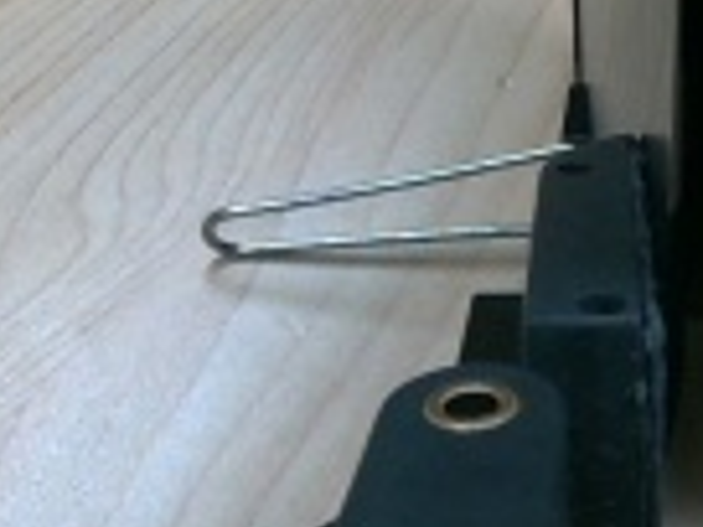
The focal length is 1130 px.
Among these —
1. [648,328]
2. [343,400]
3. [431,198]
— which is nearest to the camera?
[648,328]

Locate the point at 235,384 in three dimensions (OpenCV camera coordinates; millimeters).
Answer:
(-19, 22, 214)

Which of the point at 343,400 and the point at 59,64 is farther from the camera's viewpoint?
the point at 59,64

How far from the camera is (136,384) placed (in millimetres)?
214

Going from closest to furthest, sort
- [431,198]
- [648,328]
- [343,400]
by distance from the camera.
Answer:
1. [648,328]
2. [343,400]
3. [431,198]

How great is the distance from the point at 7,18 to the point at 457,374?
0.688 ft

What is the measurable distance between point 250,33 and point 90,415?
0.10 metres

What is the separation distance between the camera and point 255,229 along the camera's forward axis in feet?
0.77

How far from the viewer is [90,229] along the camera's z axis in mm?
233

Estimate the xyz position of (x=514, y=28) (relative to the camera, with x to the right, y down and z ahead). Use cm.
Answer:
(4.0, -5.7, 27.2)

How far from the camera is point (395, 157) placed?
0.25 m

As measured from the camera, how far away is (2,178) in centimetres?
24.1

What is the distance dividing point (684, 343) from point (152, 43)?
197mm

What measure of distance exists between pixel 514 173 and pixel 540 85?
2.8 centimetres

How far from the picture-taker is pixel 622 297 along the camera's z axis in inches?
3.26

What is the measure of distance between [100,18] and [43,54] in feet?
0.05

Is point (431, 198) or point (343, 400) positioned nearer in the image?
point (343, 400)

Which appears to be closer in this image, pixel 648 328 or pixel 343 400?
pixel 648 328

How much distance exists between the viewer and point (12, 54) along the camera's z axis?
0.851ft

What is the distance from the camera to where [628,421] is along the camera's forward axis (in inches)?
3.18

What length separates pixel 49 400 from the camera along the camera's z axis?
0.21 metres

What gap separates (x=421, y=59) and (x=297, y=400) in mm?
92

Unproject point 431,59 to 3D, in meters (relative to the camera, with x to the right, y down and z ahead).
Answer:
(0.019, -0.047, 0.264)
